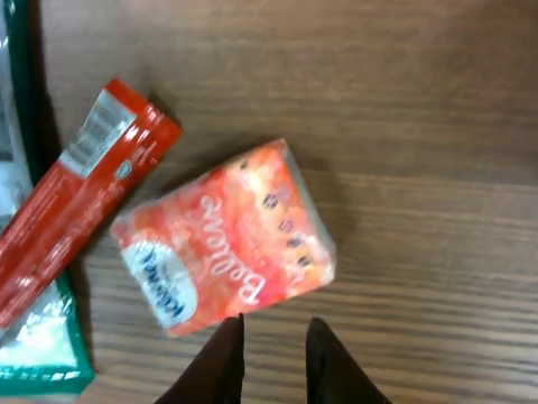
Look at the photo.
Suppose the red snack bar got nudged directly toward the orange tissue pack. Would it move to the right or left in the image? Right
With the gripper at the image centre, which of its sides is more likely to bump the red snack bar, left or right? Left
